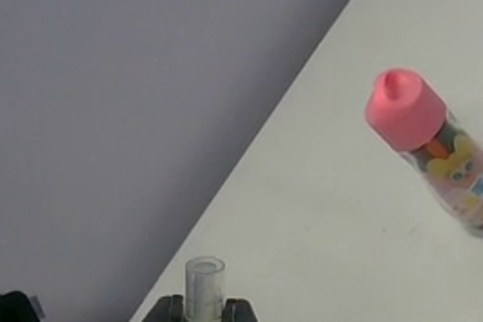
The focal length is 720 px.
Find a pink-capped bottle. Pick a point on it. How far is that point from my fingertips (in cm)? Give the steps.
Where the fingertips would meet: at (203, 317), depth ≈ 14.9 cm
Pink-capped bottle: at (407, 113), depth ≈ 41.9 cm
Ahead = object depth - fingertip depth = 41.9 - 14.9 = 27.0 cm
Right of the fingertips ≈ 10.9 cm
Down from the fingertips ≈ -8.5 cm
Total distance = √(ahead² + right² + down²) = √(27.0² + 10.9² + (-8.5)²) = 30.3 cm
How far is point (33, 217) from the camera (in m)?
0.734
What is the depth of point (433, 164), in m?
0.445
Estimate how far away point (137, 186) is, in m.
0.783
